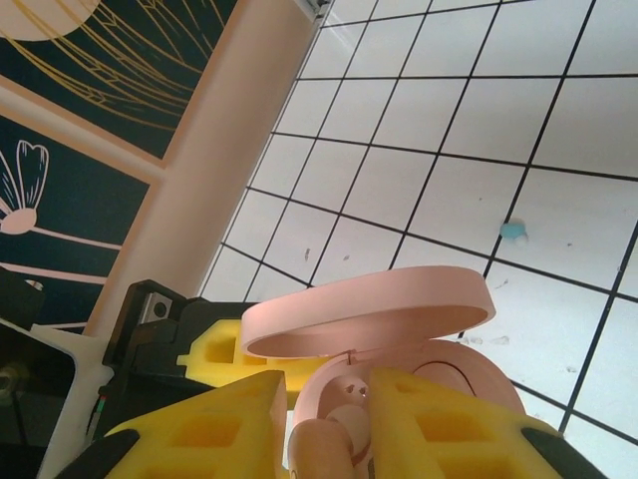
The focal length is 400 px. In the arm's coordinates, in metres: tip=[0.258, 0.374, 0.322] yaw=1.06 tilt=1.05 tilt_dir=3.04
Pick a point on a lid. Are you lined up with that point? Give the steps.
Lid: at (409, 304)
Where the gripper would land if it went straight down: (361, 393)
Error right in the image ≈ 0.029 m
Error up in the image ≈ 0.012 m
Image right, in the arm's axes = (cos(yaw), sin(yaw)) = (cos(1.06), sin(1.06)) = (0.489, 0.872)
Image up, in the arm's axes = (-sin(yaw), cos(yaw)) = (-0.872, 0.489)
Move = error right · image right + error up · image up = 0.029 · (0.489, 0.872) + 0.012 · (-0.872, 0.489) = (0.004, 0.031) m
Goal = tip + move = (0.258, 0.374) + (0.004, 0.031) = (0.262, 0.405) m
Distance to move = √(0.004² + 0.031²) = 0.031 m
Lined up (within 0.02 m)? 0.031 ≥ 0.02, so no
